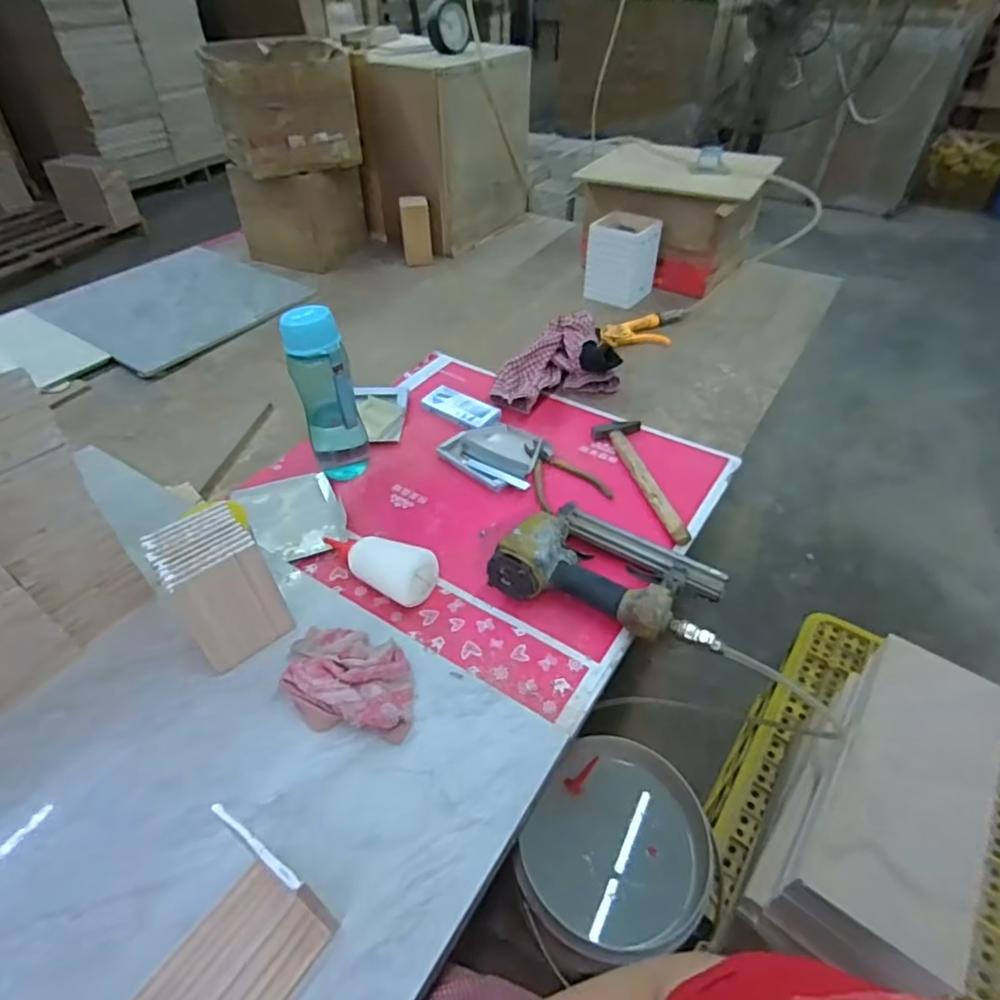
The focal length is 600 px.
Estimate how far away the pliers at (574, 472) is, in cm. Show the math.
Opposite edges: (534, 444), (613, 498)
Physical span across the view: about 13.3 cm
Apparent span = sqrt((613 - 534)^2 + (498 - 444)^2) = 96 px
Depth = focal length * physical span / apparent span = 600 * 13.3 / 96 = 83.1 cm
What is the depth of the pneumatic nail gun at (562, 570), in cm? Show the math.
Opposite edges: (495, 547), (687, 634)
Physical span across the view: about 23.7 cm
Apparent span = sqrt((687 - 495)^2 + (634 - 547)^2) = 211 px
Depth = focal length * physical span / apparent span = 600 * 23.7 / 211 = 67.4 cm
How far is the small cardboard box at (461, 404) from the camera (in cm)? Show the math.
Opposite edges: (428, 393), (497, 422)
Physical span across the view: about 11.7 cm
Apparent span = sqrt((497 - 428)^2 + (422 - 393)^2) = 75 px
Depth = focal length * physical span / apparent span = 600 * 11.7 / 75 = 93.6 cm
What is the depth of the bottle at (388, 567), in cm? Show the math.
Opposite edges: (325, 537), (427, 598)
Physical span across the view: about 13.8 cm
Apparent span = sqrt((427 - 325)^2 + (598 - 537)^2) = 119 px
Depth = focal length * physical span / apparent span = 600 * 13.8 / 119 = 69.6 cm
